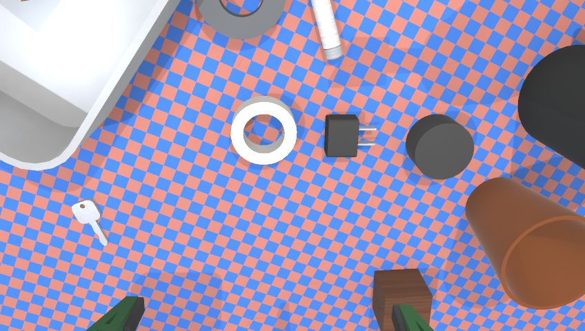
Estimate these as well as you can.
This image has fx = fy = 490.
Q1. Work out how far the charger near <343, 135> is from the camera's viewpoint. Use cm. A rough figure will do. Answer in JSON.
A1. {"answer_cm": 38}

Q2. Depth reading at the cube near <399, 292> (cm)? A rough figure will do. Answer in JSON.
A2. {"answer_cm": 42}

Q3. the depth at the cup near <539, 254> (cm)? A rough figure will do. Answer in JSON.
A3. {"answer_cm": 41}

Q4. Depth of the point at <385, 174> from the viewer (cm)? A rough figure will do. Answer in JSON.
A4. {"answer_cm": 42}

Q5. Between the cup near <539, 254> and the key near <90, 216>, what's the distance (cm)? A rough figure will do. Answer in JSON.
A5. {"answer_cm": 37}

